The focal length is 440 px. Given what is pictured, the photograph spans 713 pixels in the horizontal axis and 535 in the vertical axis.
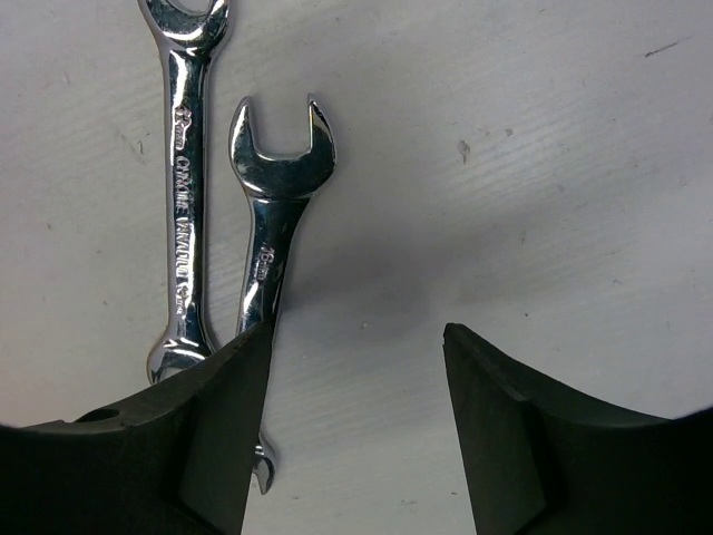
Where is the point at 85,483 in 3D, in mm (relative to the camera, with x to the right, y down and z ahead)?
(-34, 26, 53)

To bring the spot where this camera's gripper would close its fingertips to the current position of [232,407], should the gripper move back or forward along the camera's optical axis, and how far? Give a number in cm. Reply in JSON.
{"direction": "back", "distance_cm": 4.4}

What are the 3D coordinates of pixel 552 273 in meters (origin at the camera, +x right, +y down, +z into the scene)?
(0.069, 0.001, 0.158)

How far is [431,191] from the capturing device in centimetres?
14.4

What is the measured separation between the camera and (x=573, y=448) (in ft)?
0.197

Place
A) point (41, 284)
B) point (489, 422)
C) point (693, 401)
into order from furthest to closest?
point (693, 401) → point (41, 284) → point (489, 422)

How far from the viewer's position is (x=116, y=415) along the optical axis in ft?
0.251

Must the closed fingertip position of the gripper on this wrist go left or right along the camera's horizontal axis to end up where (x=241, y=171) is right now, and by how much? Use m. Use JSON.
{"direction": "left", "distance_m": 0.036}

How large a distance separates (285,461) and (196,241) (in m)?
0.107

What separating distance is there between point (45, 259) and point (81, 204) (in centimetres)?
2.6

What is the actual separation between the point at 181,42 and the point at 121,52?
1.8 cm

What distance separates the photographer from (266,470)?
0.626 feet

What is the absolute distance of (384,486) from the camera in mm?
201

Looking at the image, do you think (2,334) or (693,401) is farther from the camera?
(693,401)

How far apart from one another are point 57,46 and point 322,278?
10.3cm

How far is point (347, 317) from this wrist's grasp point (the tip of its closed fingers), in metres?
0.016

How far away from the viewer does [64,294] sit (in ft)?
0.509

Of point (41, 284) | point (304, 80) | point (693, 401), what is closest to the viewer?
point (304, 80)

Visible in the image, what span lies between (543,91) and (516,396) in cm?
9.5

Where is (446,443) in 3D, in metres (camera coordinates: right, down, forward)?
(0.037, 0.075, 0.191)

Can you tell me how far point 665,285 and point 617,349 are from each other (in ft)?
0.099

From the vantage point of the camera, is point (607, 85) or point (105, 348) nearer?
point (607, 85)

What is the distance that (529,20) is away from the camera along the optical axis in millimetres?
124

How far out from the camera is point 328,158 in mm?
136

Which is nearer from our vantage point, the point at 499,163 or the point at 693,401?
the point at 499,163

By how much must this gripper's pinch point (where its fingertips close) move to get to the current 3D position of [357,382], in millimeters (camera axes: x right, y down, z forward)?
(0, 22, 27)

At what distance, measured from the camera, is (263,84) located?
5.06 inches
